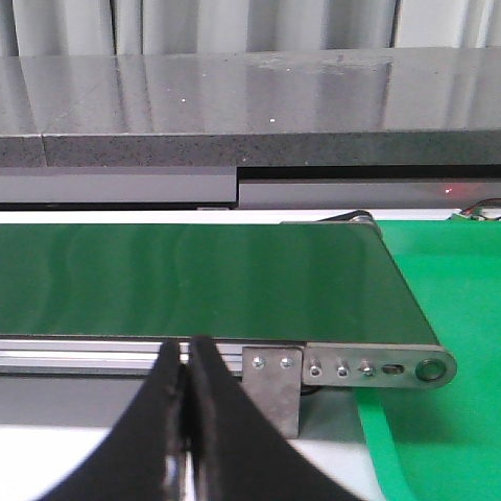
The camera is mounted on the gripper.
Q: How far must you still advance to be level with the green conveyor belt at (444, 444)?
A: ~0.151 m
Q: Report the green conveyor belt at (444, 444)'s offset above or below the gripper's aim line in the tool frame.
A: Down: 0.154 m
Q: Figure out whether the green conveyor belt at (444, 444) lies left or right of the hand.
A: Right
